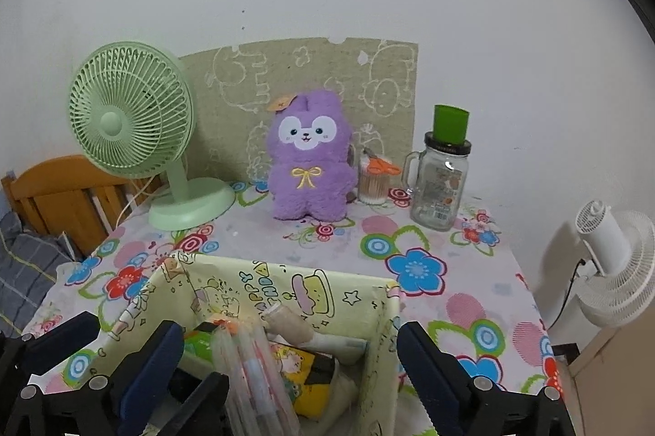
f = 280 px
<question>The purple plush bunny less wide than 20 centimeters? Answer yes or no.</question>
<answer>yes</answer>
<question>How far back from the lens is the purple plush bunny, in centimetres?</question>
<answer>40.0</answer>
<question>Work out how far the purple plush bunny at pixel (313, 178) is from the green lid at pixel (449, 119). Measure in centimetres.</question>
<answer>21.6</answer>
